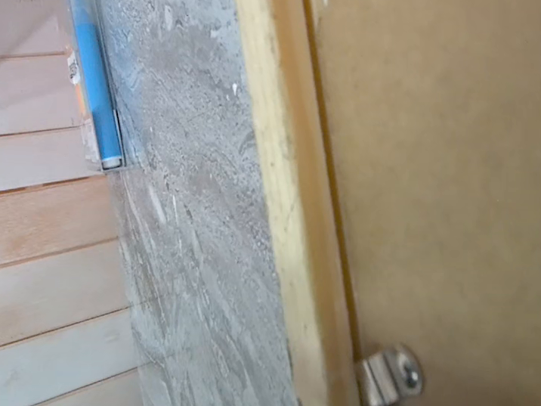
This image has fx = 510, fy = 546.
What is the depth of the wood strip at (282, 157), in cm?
9.3
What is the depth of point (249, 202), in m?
0.167
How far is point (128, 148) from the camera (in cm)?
33.8
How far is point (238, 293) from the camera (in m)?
0.190
